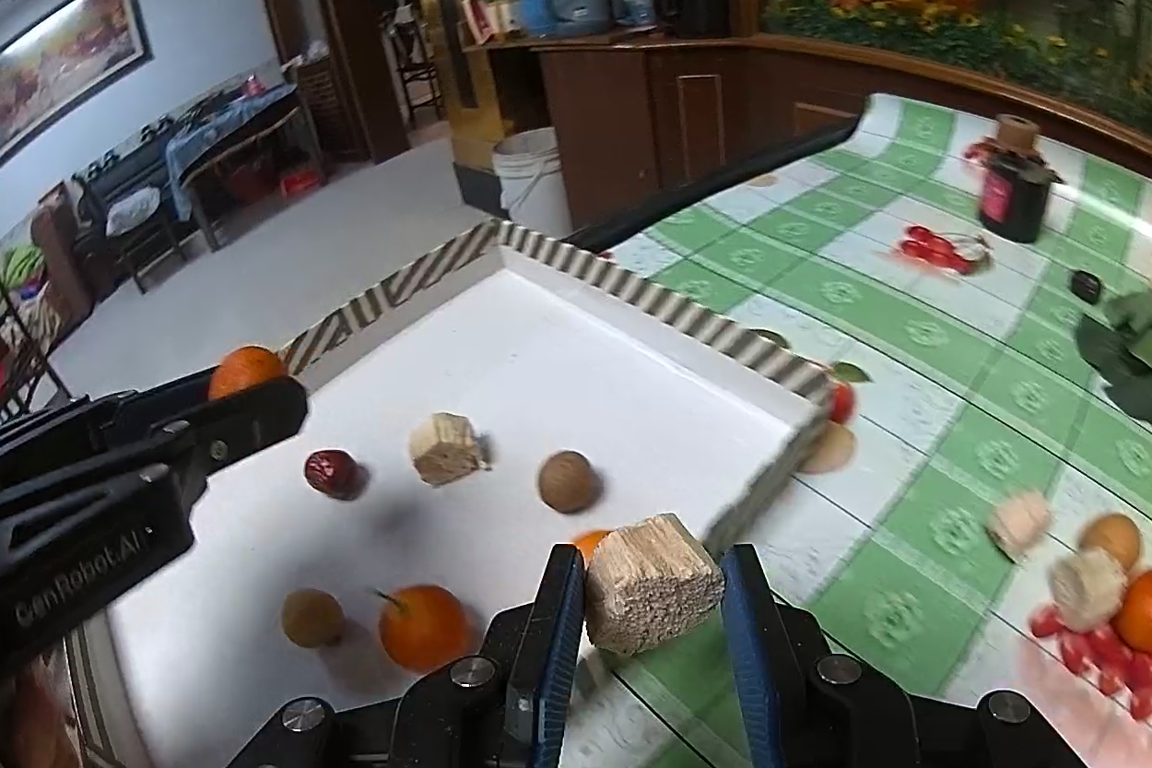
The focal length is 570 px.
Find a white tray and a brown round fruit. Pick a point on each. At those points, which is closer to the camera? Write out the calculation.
White tray: at (517, 332), depth ≈ 29.7 cm
Brown round fruit: at (569, 486), depth ≈ 21.2 cm
Compare the depths: 21.2 < 29.7
Closer: brown round fruit
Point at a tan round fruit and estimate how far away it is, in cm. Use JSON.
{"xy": [1110, 531], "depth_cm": 16.3}
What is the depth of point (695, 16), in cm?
111.0
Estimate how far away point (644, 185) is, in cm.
146.7
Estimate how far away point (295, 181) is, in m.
2.97
